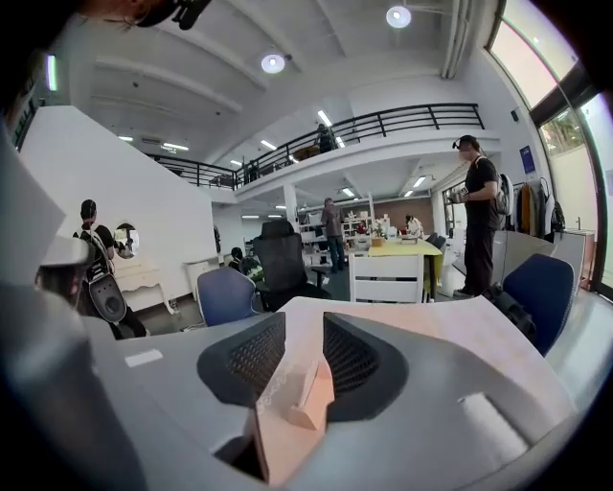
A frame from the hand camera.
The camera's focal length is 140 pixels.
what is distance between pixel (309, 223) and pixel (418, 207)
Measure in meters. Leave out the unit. 5.15
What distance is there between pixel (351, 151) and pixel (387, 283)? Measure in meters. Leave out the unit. 3.12
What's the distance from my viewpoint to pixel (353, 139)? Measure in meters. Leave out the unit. 2.99
